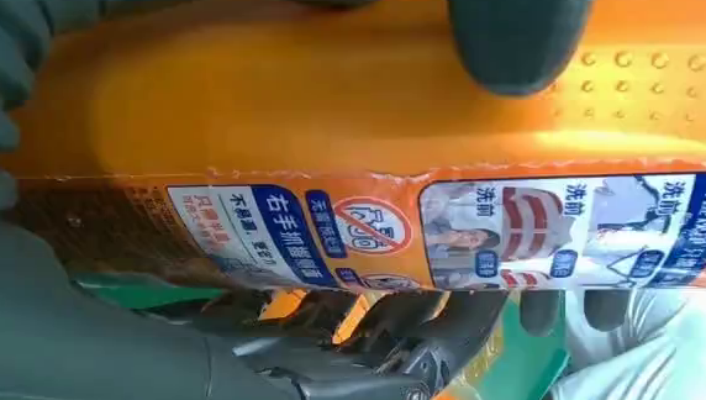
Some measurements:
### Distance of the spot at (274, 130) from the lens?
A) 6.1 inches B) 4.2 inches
B)

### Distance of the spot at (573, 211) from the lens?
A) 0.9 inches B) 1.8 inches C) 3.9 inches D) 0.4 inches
C)

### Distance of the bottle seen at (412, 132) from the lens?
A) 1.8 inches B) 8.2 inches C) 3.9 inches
C)

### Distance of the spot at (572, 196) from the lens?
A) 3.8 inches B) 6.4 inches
A)

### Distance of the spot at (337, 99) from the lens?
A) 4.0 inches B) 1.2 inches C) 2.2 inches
A)

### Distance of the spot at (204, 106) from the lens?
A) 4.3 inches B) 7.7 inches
A)

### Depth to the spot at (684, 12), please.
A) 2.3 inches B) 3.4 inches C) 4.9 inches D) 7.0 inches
B)

